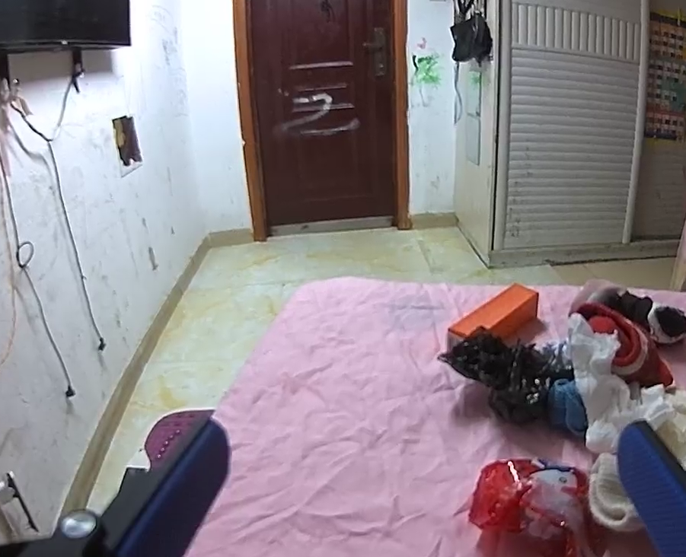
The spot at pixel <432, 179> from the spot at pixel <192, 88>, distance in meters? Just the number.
1.45
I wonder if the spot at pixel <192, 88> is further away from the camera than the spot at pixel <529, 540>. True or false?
true
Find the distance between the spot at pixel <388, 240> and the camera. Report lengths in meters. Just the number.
2.57
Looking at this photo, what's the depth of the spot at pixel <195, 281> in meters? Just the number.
2.29
